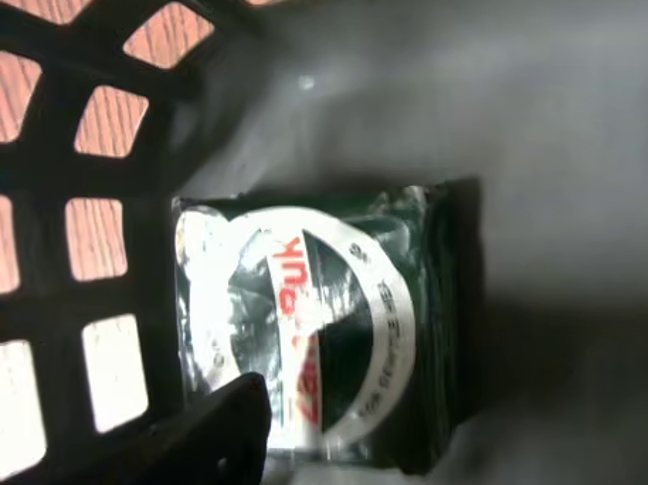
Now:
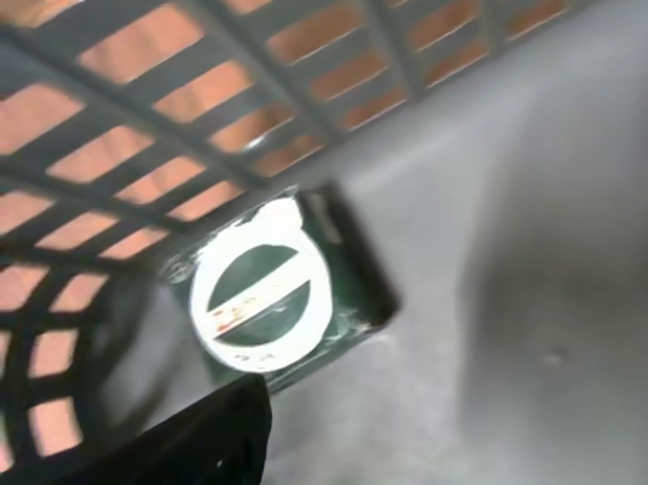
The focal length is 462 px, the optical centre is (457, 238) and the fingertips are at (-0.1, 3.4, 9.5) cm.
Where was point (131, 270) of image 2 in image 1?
[252, 31]
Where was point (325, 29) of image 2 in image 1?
out of view
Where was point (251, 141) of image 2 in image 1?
out of view
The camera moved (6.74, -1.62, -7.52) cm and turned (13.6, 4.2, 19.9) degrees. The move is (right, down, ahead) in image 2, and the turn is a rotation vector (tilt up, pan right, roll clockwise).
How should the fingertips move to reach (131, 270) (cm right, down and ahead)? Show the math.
Same point in image 1: (252, 31)
Lens distortion: small
Corrected for the turn = (252, 31) rotated by (-13.6, -4.2, -19.9) degrees = (184, 229)
Disparity in x = 184 - 131 = 53 px
Pixels from centre = 184 - 457 = -273 px
Depth = (focal length * move right - pixels from centre * move ahead) / disparity = (462 * 6.74 - (-273) * (-7.52)) / 53 = (3113.88 - 2052.96) / 53 = 1060.92 / 53 = 20.0 cm
Right of the camera: about -14.3 cm
Down from the camera: about 1.4 cm
From the fingertips = (right, down, depth) - fingertips = (-14.3, 1.4, 20.0) - (-0.1, 3.4, 9.5) = (-14.2, -2.0, 10.5) cm
Would closing now pinch that exact spot? no
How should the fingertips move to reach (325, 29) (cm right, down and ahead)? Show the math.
Same point in image 1: out of view, so can't triangulate
Depth by eye: about 13.4 cm
Right of the camera = (x - centre x) * depth / focal length = (325 - 457) * 13.4 / 462 = -3.8 cm
Down from the camera = (y - centre y) * depth / focal length = (29 - 238) * 13.4 / 462 = -6.1 cm
From the fingertips = (right, down, depth) - fingertips = (-3.8, -6.1, 13.4) - (-0.1, 3.4, 9.5) = (-3.7, -9.5, 3.9) cm
Would closing now pinch that exact spot? no
